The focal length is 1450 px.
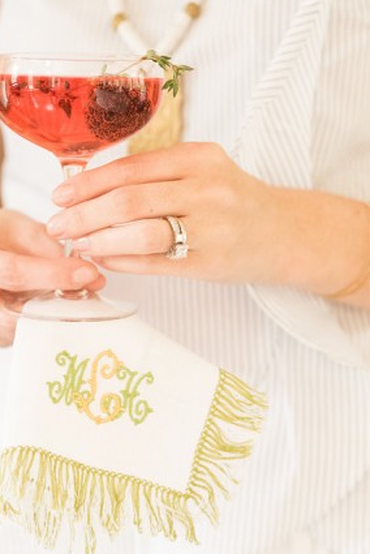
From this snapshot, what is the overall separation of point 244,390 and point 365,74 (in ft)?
0.88

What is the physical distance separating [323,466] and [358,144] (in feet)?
0.79

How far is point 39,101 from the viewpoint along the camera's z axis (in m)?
0.89

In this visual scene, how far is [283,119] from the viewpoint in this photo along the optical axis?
1.05 metres

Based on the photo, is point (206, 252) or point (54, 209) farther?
point (54, 209)

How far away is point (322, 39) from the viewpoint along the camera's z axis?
1.05 m

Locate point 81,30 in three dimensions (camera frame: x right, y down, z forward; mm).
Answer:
(-79, -187, 1118)

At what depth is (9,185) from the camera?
117 cm

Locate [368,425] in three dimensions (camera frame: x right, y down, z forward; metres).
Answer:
(0.13, 0.11, 1.03)

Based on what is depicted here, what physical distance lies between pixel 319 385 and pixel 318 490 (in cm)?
8

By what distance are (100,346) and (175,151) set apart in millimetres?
132

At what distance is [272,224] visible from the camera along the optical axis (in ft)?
3.08

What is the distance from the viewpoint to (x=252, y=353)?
3.47 ft

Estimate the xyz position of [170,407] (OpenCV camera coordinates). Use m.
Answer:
(-0.01, 0.08, 0.94)

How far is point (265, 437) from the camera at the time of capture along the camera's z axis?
1.04 m

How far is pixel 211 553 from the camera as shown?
100 cm

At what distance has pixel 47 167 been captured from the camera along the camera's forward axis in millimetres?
1128

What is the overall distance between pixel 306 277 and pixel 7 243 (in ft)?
0.69

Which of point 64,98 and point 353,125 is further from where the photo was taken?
point 353,125

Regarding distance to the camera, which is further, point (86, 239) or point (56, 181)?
point (56, 181)

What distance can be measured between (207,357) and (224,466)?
0.12 metres
